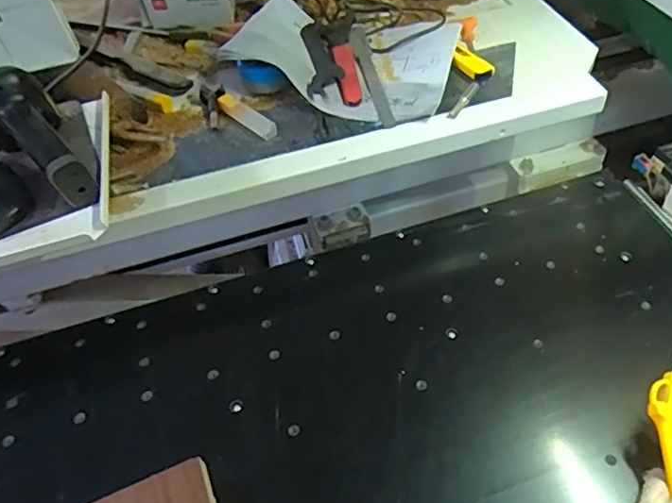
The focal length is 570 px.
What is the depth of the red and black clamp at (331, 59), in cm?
78.9
